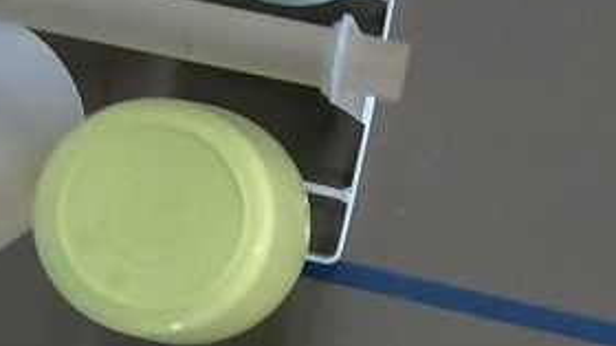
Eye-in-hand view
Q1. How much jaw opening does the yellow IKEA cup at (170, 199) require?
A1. Approximately 6.3 centimeters

